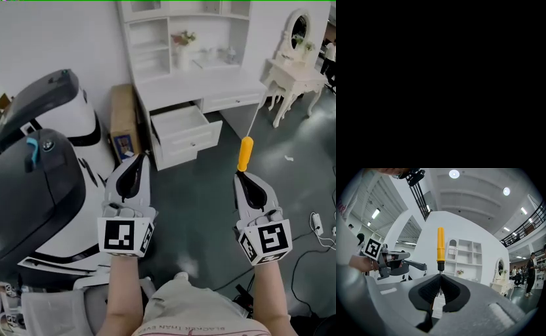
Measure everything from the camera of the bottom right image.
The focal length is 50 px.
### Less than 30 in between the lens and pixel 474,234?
No

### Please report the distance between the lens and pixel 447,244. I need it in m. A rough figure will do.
~1.27 m

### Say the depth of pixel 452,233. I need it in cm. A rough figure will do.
~166 cm

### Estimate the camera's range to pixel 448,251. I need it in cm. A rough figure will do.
~121 cm

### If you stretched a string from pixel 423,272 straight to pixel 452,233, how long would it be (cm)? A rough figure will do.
~150 cm

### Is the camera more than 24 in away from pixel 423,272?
Yes

